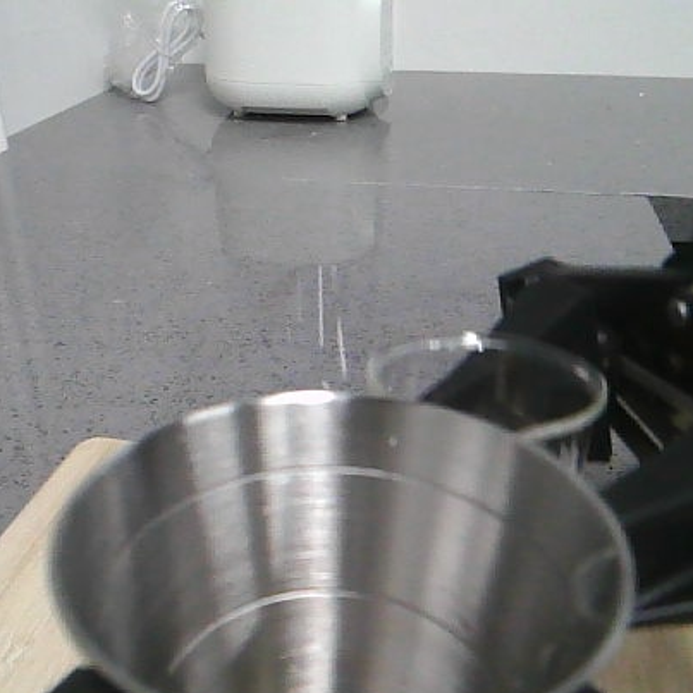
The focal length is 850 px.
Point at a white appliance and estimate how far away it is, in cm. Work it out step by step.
Pixel: (279, 55)
Edge pixels: (205, 59), (391, 59)
Size in pixels = 391 - 205 = 186 px
Actual size ≈ 20.5 cm
Distance = focal length * actual size / size in pixels = 850 * 20.5 / 186 = 93.7 cm
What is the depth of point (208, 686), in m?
0.116
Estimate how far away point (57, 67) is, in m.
0.968
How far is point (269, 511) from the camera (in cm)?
12.6
